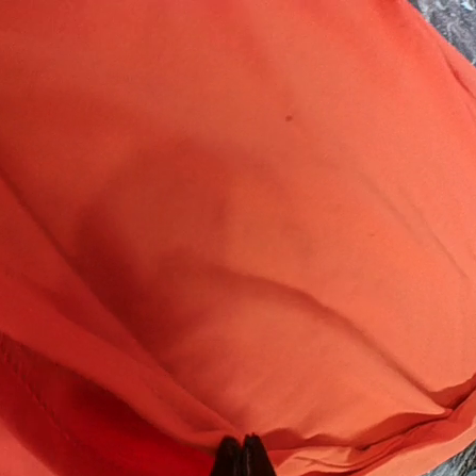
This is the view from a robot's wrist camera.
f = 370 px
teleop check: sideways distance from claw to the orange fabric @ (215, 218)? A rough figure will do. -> left by 9 millimetres
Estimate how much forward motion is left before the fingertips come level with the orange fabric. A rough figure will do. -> 51 millimetres
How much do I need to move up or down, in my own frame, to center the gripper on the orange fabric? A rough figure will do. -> up by 50 millimetres
